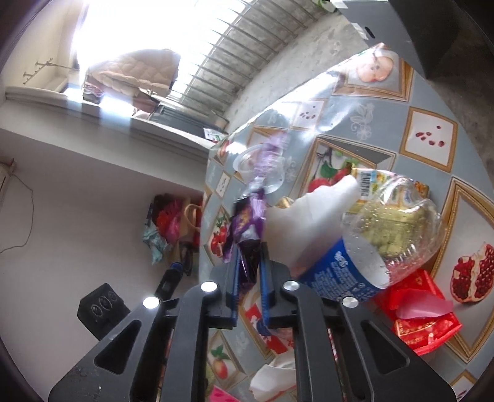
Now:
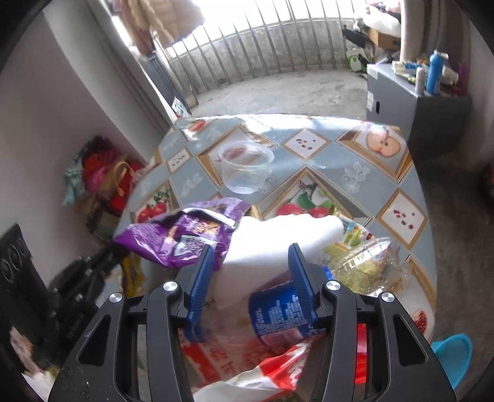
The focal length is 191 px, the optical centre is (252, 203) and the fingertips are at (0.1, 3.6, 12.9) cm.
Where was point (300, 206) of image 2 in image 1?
[324, 177]
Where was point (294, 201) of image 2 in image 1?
[318, 175]
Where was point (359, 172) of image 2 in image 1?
[365, 113]
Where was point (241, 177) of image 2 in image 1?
[268, 177]
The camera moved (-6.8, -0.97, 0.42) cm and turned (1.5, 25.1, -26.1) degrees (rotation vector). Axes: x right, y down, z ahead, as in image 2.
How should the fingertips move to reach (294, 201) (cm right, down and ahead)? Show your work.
Same point in image 1: (318, 175)
Lens distortion: small
Without the rotation = (318, 175) rotated by (-1.5, -25.1, 26.1) degrees = (239, 193)
Disparity in x = 239 - 294 = -55 px
Pixels from centre = 239 - 252 = -13 px
Depth = (focal length * move right - pixels from centre * move ahead) / disparity = (191 * (-6.8) - (-13) * 0.42) / (-55) = (-1298.8 - (-5.46)) / (-55) = -1293.34 / (-55) = 23.5 cm
Right of the camera = (x - centre x) * depth / focal length = (294 - 252) * 23.5 / 191 = 5.2 cm
Down from the camera = (y - centre y) * depth / focal length = (201 - 203) * 23.5 / 191 = -0.2 cm
Offset = (right, down, depth) - fingertips = (5.2, -0.2, 23.5) - (0.1, 3.6, 12.9) = (5.1, -3.8, 10.6) cm
Would the fingertips close on that exact spot? no
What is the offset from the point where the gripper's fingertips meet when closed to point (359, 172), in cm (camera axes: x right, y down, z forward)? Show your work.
Same point in image 1: (365, 113)
Lens distortion: too large to triangulate
Estimated depth: about 23.3 cm
Right of the camera: about 15.0 cm
Down from the camera: about -4.3 cm
Offset = (right, down, depth) - fingertips = (15.0, -4.3, 23.3) - (0.1, 3.6, 12.9) = (14.9, -7.9, 10.4) cm
Would the fingertips close on that exact spot? no
